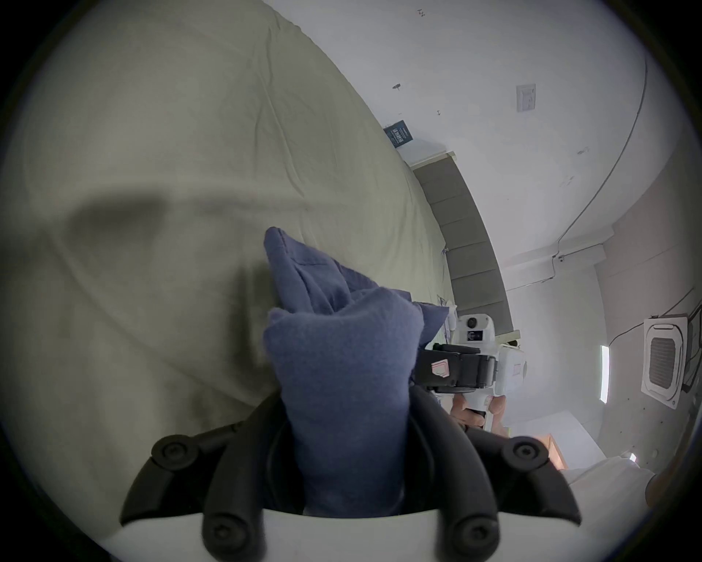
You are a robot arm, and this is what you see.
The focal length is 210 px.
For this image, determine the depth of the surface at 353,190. Around 27.3 centimetres.
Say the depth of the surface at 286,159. Around 16.0 centimetres.
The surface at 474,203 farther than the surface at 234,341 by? Around 90.9 centimetres.
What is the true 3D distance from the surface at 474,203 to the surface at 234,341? Around 127.9 centimetres.
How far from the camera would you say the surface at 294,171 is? Around 16.7 centimetres.
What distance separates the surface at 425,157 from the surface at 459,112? Around 42.1 centimetres.
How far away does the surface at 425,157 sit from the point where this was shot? Around 122.1 centimetres.
